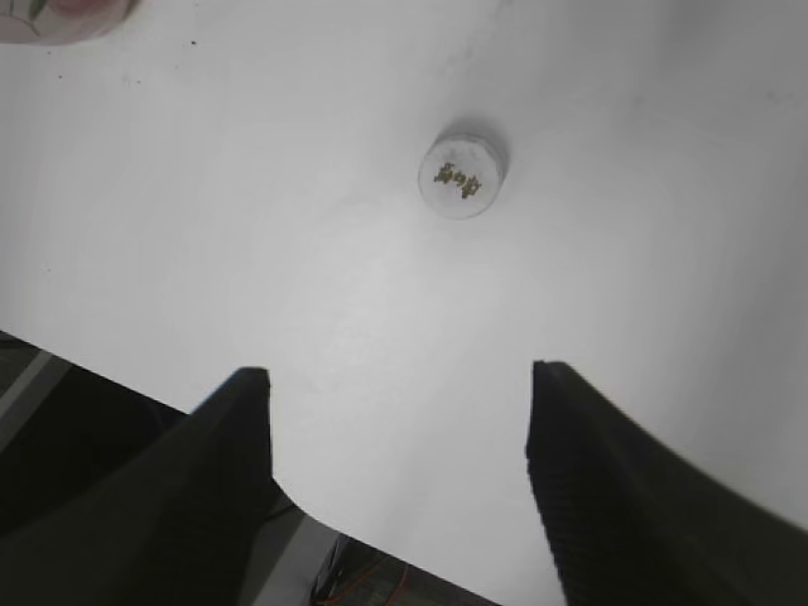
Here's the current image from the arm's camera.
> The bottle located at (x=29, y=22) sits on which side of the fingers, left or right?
left
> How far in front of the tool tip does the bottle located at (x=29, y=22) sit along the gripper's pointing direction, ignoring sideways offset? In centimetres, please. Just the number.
11.0
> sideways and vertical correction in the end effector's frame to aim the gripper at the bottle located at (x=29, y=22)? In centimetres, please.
left: 11.1, up: 6.6
